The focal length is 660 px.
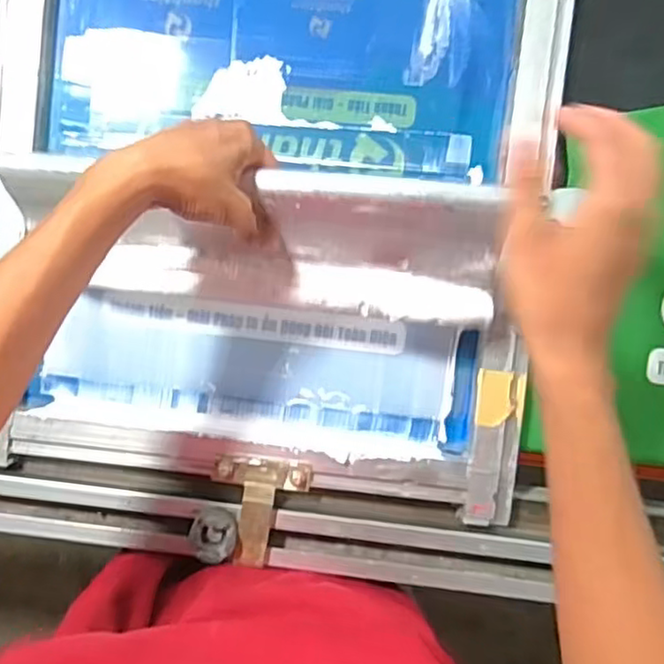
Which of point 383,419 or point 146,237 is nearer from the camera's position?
point 146,237

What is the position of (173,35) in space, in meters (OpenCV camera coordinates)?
(-0.142, -0.264, 0.565)

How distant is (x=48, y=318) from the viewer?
13.09 inches

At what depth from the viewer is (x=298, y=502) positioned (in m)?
0.593

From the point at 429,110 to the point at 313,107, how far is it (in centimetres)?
10.0

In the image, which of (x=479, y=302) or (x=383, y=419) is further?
(x=383, y=419)

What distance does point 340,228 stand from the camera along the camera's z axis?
1.534ft

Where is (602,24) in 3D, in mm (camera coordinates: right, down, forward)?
(232, -270, 597)

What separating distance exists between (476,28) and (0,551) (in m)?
1.376

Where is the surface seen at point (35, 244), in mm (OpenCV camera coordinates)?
(-155, -46, 327)

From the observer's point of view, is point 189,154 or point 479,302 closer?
point 189,154

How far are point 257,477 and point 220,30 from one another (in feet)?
1.285

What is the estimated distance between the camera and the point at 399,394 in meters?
0.594

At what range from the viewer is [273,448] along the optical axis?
1.853ft

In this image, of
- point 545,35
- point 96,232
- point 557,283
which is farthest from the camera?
point 545,35

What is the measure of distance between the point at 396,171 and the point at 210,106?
172mm

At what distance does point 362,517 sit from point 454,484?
0.087 meters

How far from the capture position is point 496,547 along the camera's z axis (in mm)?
577

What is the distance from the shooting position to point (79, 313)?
571 millimetres

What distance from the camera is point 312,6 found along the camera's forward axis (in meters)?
0.568

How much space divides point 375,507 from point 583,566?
0.802 feet

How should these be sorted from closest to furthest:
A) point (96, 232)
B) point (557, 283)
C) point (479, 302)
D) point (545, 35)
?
point (96, 232) → point (557, 283) → point (479, 302) → point (545, 35)

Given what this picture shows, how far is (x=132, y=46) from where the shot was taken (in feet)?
1.853
